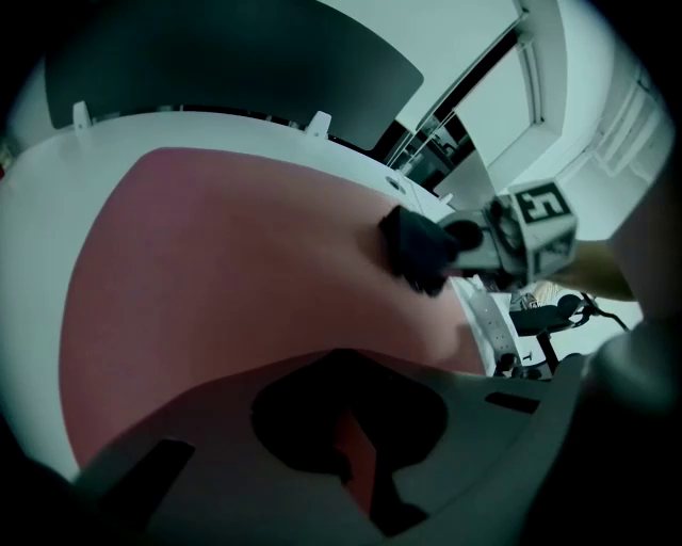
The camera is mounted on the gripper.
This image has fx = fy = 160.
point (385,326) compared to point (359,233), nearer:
point (385,326)
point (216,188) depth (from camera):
116mm
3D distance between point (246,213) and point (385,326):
157mm
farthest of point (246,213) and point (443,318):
point (443,318)
